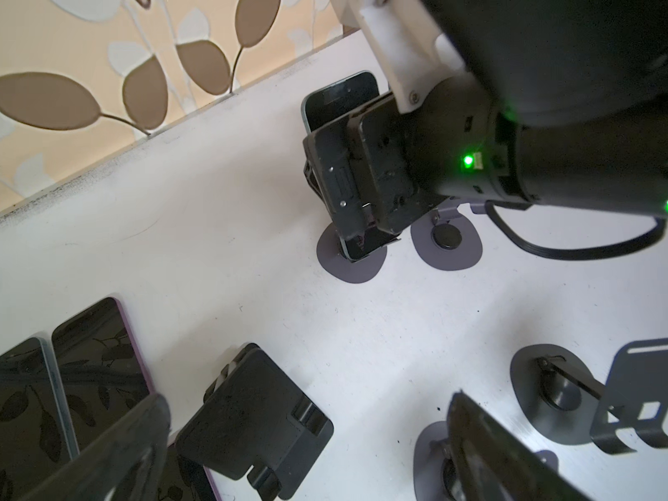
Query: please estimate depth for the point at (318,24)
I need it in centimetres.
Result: ~53.6 cm
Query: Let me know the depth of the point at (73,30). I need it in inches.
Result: ~12.0 in
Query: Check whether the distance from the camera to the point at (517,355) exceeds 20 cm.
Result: yes
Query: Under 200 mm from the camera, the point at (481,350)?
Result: no
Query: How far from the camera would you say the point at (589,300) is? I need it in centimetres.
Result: ~33.7 cm
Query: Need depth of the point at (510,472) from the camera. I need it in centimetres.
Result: ~7.0 cm
